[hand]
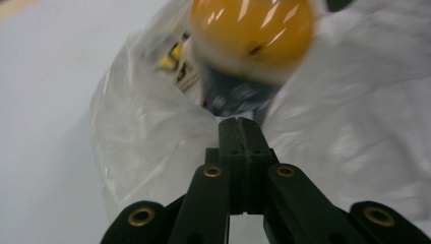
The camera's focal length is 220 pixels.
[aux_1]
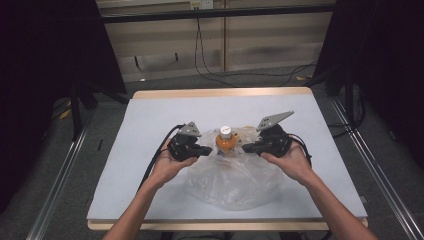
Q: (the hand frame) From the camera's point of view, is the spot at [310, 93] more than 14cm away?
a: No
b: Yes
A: b
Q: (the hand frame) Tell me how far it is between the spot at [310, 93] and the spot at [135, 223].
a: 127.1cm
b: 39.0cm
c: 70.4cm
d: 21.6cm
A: d
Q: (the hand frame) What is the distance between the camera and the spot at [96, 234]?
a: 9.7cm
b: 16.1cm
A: b
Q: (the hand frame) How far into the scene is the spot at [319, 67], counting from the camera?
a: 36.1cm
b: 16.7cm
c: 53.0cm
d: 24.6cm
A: d
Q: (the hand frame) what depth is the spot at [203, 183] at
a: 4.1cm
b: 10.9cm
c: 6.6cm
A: c
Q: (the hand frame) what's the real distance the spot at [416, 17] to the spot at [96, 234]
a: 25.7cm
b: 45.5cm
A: b
